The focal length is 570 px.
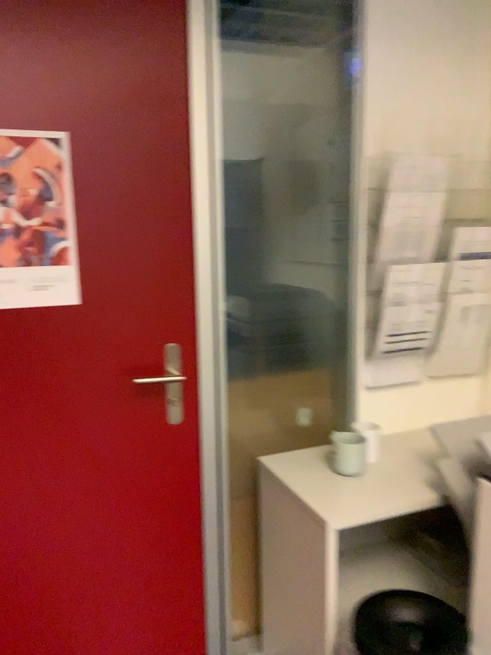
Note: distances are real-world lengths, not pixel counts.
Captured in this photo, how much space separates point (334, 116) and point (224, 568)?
1492mm

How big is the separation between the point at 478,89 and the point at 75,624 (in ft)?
6.69

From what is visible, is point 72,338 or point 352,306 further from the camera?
point 352,306

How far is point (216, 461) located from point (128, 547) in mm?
343

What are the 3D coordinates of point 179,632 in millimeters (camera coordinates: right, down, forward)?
(-200, 922, 1735)

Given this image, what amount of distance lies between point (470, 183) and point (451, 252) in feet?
0.84

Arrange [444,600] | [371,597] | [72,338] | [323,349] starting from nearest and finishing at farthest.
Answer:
1. [371,597]
2. [72,338]
3. [444,600]
4. [323,349]

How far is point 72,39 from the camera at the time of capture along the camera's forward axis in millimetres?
1377

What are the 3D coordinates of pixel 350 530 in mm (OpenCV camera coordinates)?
(338, 656, 1847)

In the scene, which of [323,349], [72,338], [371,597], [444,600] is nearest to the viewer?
[371,597]

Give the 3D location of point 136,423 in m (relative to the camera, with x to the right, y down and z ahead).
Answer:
(-0.30, 0.27, 1.59)

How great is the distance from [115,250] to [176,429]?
53 cm

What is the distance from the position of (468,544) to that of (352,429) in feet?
2.08

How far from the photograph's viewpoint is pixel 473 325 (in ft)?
6.31

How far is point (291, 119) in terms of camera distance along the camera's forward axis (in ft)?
6.09

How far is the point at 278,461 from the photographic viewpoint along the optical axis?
5.59 feet

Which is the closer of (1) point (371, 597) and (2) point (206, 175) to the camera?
(1) point (371, 597)

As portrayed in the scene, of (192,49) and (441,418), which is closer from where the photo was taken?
(192,49)

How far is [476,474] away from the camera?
1.22 m

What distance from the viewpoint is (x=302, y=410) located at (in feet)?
6.34

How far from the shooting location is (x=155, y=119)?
1.48 metres

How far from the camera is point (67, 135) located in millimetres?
1405

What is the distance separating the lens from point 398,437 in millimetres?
1814
